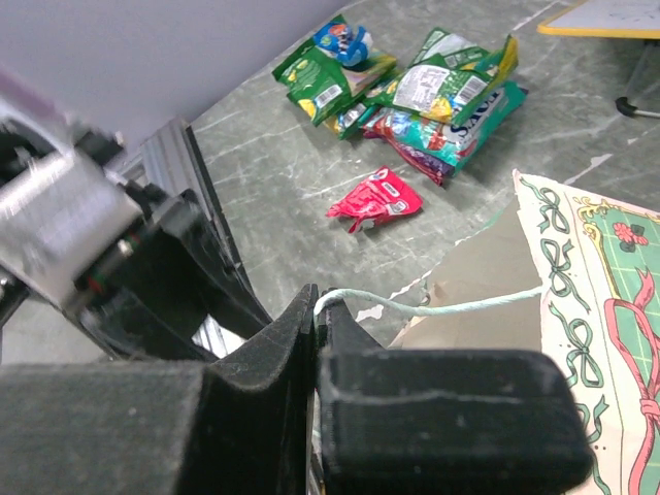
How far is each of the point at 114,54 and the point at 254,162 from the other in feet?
0.929

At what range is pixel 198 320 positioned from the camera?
0.835ft

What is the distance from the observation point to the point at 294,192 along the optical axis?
0.577 metres

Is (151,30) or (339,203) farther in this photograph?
(151,30)

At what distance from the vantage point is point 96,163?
157 millimetres

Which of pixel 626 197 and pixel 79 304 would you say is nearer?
pixel 79 304

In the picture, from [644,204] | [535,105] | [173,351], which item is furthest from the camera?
[535,105]

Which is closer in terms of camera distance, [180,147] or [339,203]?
[339,203]

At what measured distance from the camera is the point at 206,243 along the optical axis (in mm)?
222

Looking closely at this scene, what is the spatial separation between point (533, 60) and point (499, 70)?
0.411ft

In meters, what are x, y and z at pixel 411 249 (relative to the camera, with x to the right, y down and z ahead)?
(0.086, 0.005, 0.471)

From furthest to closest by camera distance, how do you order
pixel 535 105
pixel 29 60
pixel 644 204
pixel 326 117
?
pixel 29 60, pixel 326 117, pixel 535 105, pixel 644 204

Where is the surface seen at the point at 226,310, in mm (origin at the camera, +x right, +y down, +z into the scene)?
(-67, 40, 244)

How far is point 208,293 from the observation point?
0.237m

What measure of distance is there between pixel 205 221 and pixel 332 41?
420 millimetres

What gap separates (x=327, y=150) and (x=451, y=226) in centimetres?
22.1

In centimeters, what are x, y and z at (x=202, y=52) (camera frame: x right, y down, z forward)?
(-23.2, -33.1, 69.2)

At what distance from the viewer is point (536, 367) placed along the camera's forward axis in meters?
0.039

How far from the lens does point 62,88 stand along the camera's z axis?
642 mm

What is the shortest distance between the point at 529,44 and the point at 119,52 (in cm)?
60.8

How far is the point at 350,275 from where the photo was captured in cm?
48.9

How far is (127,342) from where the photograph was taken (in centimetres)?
19.0

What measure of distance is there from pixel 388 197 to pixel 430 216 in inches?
2.32
